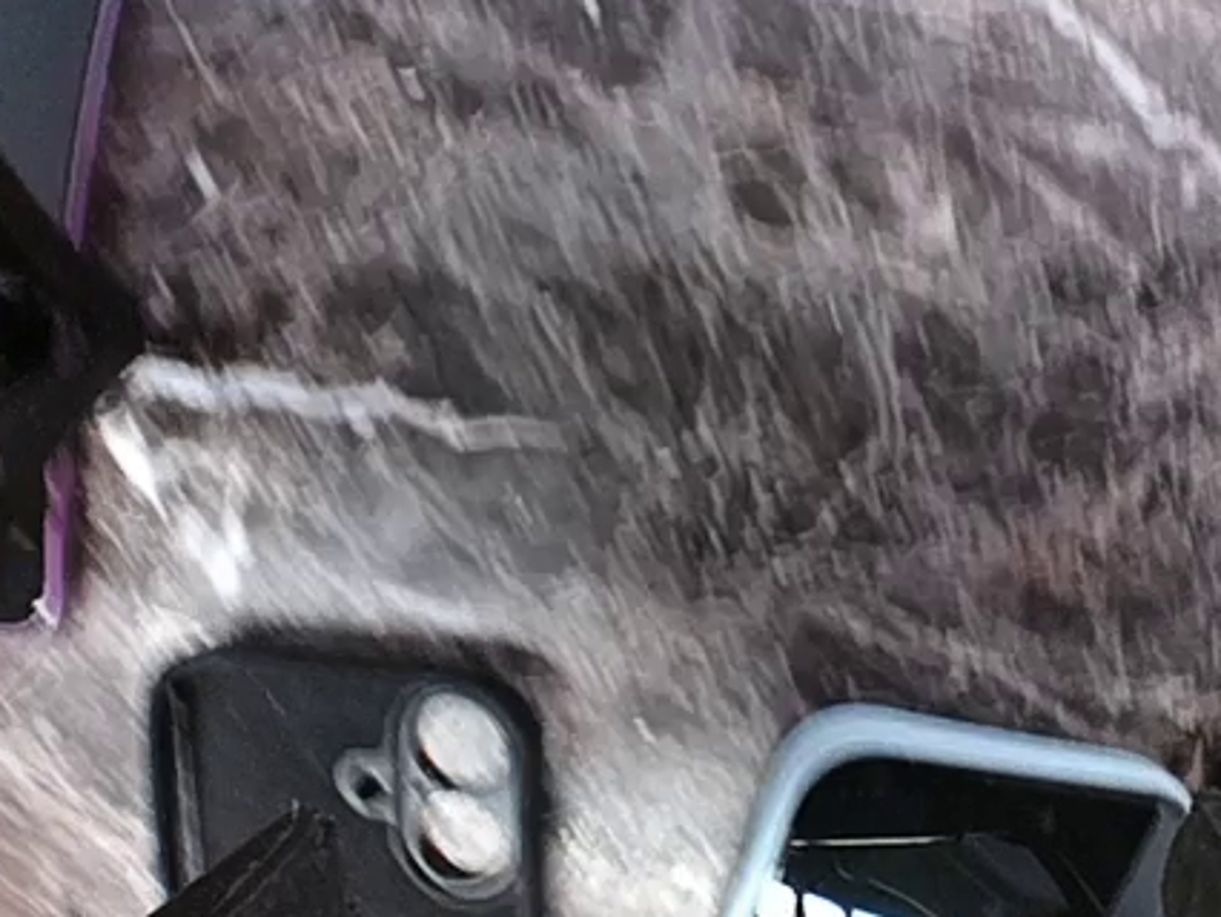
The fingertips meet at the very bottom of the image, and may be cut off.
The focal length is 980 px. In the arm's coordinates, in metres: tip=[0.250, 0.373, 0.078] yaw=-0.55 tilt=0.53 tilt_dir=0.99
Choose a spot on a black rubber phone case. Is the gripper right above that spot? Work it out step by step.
Black rubber phone case: pixel (253, 723)
Where the gripper would land: (756, 722)
Offset right in the image ≈ -0.092 m
Offset up in the image ≈ -0.005 m
Image right, in the arm's axes = (cos(yaw), sin(yaw)) = (cos(-0.55), sin(-0.55)) = (0.853, -0.523)
Image up, in the arm's axes = (-sin(yaw), cos(yaw)) = (0.523, 0.853)
Move = offset right × image right + offset up × image up = -0.092 × (0.853, -0.523) + (-0.005) × (0.523, 0.853) = (-0.081, 0.044) m
Goal = tip + move = (0.250, 0.373) + (-0.081, 0.044) = (0.169, 0.417) m
Length of the move = √((-0.081)² + 0.044²) = 0.092 m
Lined up (within 0.02 m)? 0.092 ≥ 0.02, so no
